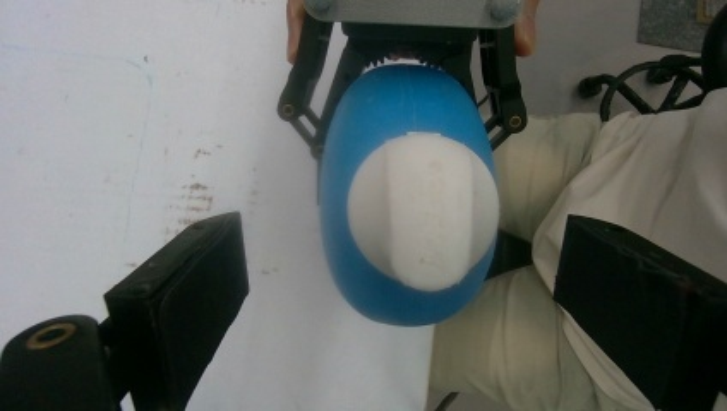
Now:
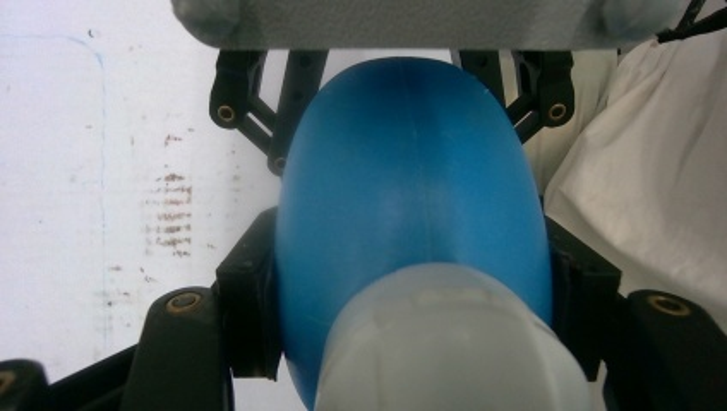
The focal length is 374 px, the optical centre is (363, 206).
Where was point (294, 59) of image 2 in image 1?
[339, 72]
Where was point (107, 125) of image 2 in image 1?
[146, 136]
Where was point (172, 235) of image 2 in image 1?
hidden
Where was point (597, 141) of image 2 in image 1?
[581, 192]
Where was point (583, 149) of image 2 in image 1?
[569, 199]
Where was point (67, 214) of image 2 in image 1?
[96, 211]
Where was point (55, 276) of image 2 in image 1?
[74, 267]
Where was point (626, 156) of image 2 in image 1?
[606, 208]
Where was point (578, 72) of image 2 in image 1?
[565, 133]
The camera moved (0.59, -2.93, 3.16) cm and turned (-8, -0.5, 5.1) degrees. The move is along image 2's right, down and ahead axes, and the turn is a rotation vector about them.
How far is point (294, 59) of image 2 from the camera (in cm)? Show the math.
In image 1: (339, 72)
Lens distortion: small
With the camera's turn undone = (339, 72) rotated by (8, 0.5, -5.1) degrees = (326, 13)
Shift in y = 13 - 59 = -46 px
Pixels from centre = 13 - 206 = -193 px
Depth = (focal length * move down - pixels from centre * move ahead) / shift = (374 * (-2.93) - (-193) * 3.16) / (-46) = (-1095.82 - (-609.88)) / (-46) = -485.94 / (-46) = 10.6 cm
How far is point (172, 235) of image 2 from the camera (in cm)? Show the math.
In image 1: hidden, so can't triangulate
Depth ~ 32.3 cm
